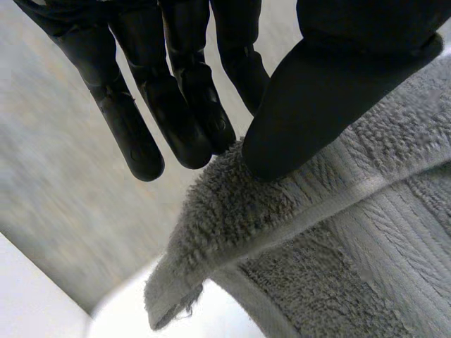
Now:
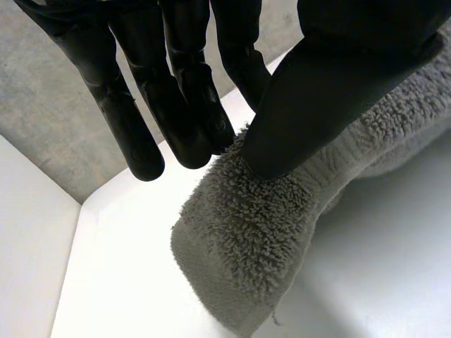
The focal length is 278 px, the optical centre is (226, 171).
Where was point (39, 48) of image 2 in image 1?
[62, 133]
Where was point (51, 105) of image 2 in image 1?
[67, 195]
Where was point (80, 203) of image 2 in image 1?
[88, 313]
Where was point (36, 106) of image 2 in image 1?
[49, 197]
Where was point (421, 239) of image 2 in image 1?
out of view
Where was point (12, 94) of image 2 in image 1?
[24, 185]
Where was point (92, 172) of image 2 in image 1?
[107, 272]
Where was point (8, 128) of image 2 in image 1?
[14, 223]
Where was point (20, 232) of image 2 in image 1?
out of view
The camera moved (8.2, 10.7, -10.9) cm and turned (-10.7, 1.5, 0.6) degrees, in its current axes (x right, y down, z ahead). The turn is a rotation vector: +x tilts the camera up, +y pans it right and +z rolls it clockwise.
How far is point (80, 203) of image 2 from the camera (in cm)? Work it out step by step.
Match in image 1: (88, 313)
Lens distortion: small
Without the rotation = (88, 313) rotated by (10.7, -1.5, -0.6) degrees = (90, 255)
Shift in y = 255 − 203 = 52 px
Pixels from centre = 255 − 171 = 84 px
Depth = (focal length × move down − pixels from centre × move ahead) ÷ shift = (278 × 10.7 − 84 × (-10.9)) ÷ 52 = (2974.6 − (-915.6)) ÷ 52 = 3890.2 ÷ 52 = 74.8 cm
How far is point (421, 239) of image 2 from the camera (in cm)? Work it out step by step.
Match in image 1: out of view, so can't triangulate
Depth ≈ 22.6 cm
